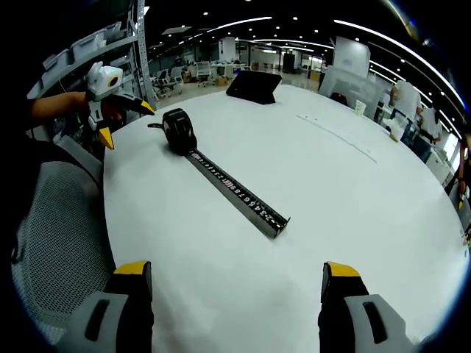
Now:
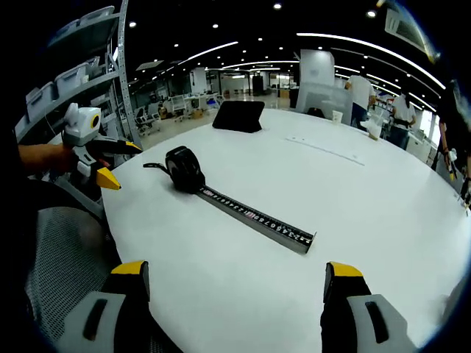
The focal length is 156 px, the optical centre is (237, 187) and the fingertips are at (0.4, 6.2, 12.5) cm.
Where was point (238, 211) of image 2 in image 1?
[218, 178]
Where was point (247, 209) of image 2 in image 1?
[227, 177]
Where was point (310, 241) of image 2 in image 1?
[281, 226]
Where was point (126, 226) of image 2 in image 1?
[117, 182]
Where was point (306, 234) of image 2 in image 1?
[279, 217]
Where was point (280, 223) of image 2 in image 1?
[256, 198]
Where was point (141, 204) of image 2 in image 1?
[135, 161]
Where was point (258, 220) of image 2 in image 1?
[234, 190]
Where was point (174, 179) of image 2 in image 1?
[169, 139]
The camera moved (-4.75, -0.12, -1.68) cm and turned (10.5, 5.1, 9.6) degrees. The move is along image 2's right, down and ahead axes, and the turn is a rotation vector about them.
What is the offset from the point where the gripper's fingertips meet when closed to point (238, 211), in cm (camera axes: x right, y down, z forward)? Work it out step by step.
Match in image 1: (218, 178)
Lens distortion: small
With the camera's turn undone = (218, 178) rotated by (-10.5, -5.1, -9.6) degrees = (205, 211)
Parallax in x = 205 - 238 = -33 px
Pixels from centre = 205 - 237 = -32 px
Depth = (focal length * move right - pixels from centre * move ahead) / parallax = (156 * (-4.75) - (-32) * (-1.68)) / (-33) = (-741 - 53.76) / (-33) = -794.76 / (-33) = 24.1 cm
Right of the camera = (x - centre x) * depth / focal length = (238 - 237) * 24.1 / 156 = 0.2 cm
Down from the camera = (y - centre y) * depth / focal length = (211 - 187) * 24.1 / 156 = 3.7 cm
From the fingertips = (right, down, depth) - fingertips = (0.2, 3.7, 24.1) - (0.4, 6.2, 12.5) = (-0.2, -2.5, 11.6) cm
If I closed now, would that point be between the fingertips? no
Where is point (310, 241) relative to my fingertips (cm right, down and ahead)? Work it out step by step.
Match in image 1: (281, 226)
Lens distortion: too large to triangulate
Depth by eye ~ 18.3 cm
Right of the camera ~ 9.7 cm
Down from the camera ~ 7.2 cm
From the fingertips = (right, down, depth) - fingertips = (9.7, 7.2, 18.3) - (0.4, 6.2, 12.5) = (9.3, 1.0, 5.8) cm
If I closed now, would that point be between the fingertips? no
